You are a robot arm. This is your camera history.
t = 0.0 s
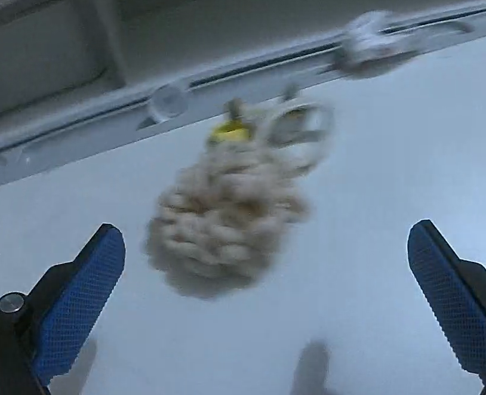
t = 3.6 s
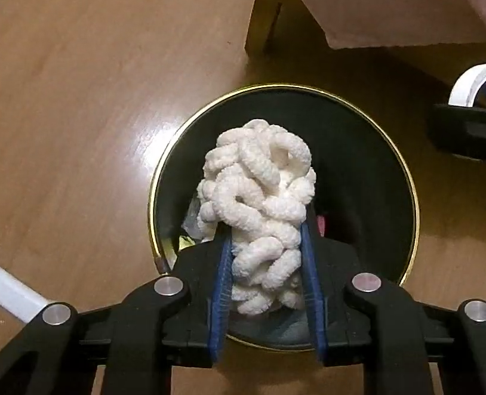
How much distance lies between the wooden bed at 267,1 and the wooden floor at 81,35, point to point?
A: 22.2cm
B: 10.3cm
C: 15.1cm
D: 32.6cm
D
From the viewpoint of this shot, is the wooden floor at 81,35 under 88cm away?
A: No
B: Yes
B
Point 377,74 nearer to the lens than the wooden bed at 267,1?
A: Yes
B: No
B
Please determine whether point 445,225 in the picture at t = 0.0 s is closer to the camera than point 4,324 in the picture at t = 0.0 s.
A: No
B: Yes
A
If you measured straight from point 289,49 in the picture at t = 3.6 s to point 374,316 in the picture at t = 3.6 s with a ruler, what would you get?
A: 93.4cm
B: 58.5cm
B
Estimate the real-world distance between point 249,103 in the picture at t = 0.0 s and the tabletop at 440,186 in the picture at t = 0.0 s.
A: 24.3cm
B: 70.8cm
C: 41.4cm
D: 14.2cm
D
